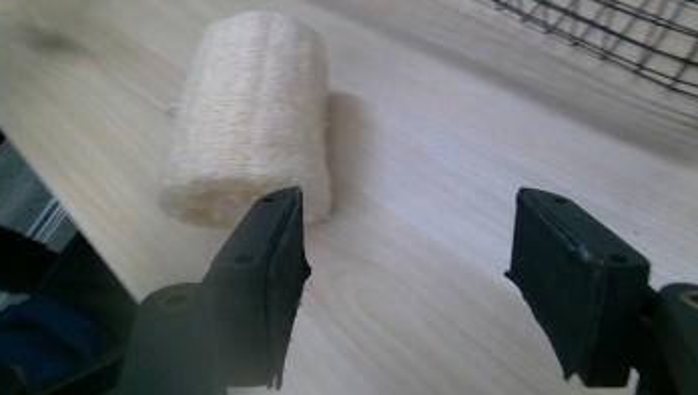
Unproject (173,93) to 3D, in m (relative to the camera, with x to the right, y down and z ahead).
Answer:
(-0.104, -0.062, 0.264)

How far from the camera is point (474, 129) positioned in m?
0.182

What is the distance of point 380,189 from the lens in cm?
19.0

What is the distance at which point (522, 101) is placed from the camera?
0.178 metres

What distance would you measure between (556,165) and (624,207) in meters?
0.028

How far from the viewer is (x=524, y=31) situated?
0.614 feet

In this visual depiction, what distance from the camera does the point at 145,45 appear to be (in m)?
0.291

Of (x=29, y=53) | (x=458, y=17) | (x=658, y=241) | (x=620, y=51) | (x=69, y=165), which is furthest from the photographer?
(x=29, y=53)

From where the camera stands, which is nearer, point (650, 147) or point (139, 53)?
point (650, 147)

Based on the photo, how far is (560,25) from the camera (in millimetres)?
181

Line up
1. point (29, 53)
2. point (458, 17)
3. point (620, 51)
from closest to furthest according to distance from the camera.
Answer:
point (620, 51) < point (458, 17) < point (29, 53)

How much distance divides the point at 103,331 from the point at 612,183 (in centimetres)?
31.8

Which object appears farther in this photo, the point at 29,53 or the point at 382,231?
the point at 29,53

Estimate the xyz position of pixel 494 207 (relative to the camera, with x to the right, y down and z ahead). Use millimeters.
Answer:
(57, 4, 169)

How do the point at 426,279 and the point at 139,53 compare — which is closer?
the point at 426,279

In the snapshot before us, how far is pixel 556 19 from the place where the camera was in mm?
183

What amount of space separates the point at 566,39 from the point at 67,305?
364 millimetres

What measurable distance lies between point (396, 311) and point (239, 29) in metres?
0.129

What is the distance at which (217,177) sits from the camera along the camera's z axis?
0.486 feet

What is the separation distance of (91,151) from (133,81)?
51mm

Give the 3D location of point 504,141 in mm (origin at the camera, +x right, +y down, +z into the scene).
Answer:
(64, -23, 176)

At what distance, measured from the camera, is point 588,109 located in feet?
0.545

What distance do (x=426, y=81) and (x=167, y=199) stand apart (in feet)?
0.397
